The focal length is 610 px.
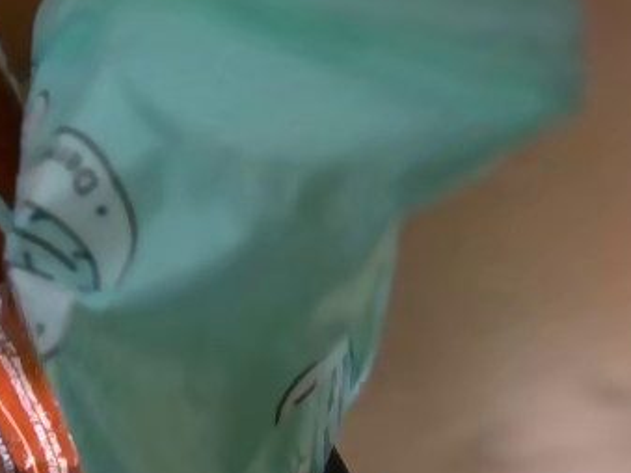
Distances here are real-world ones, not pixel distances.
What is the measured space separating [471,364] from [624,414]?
0.117 meters

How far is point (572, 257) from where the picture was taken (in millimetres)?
256

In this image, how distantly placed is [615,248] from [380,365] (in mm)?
112

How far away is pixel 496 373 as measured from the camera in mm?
266

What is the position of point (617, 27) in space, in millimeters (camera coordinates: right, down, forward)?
(98, -69, 217)

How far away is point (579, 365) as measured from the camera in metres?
0.288

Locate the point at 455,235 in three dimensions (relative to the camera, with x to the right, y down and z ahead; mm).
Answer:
(49, 0, 223)

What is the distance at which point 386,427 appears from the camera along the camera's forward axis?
0.823 feet

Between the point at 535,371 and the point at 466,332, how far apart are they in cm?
5.1

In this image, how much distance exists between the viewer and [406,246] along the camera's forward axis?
21.5 centimetres

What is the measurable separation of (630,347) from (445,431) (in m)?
0.100

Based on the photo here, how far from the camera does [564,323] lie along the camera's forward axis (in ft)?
0.889

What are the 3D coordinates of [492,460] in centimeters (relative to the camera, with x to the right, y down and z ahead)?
(8.2, 10.5, 29.0)

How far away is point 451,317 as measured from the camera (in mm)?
240

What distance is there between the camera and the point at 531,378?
27.7cm

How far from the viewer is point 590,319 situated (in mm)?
278
